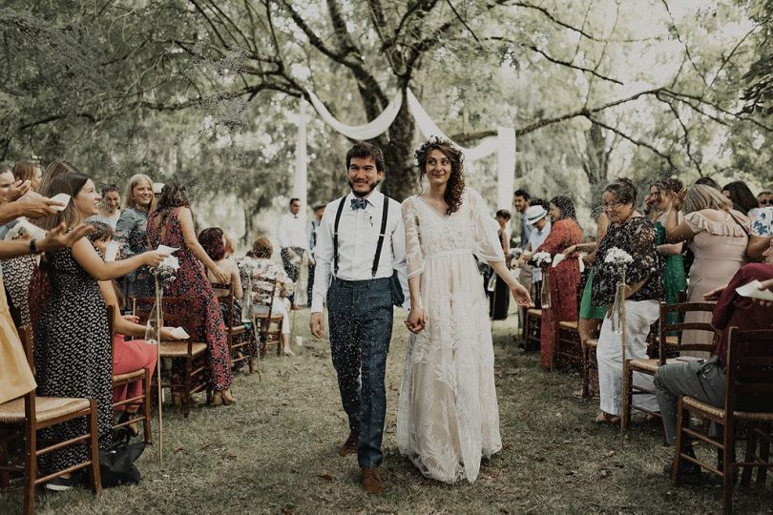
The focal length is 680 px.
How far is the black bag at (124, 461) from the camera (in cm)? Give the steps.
Opposite edges: (122, 444), (122, 485)
Actual size ≈ 26.5 cm
Apparent size = 485 - 444 = 41 px
Distance = focal length × actual size / apparent size = 680 × 26.5 / 41 = 439.5 cm
